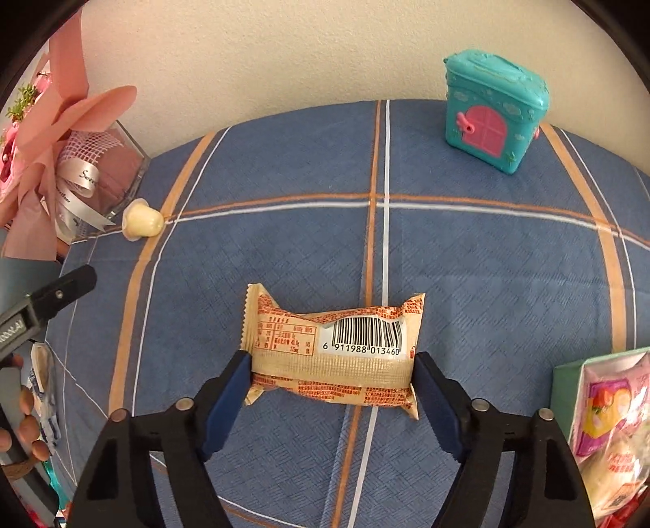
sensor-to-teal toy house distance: 11 centimeters
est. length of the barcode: 4 centimeters
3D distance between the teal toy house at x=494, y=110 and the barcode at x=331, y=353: 19 centimeters
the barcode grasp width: 2 centimeters
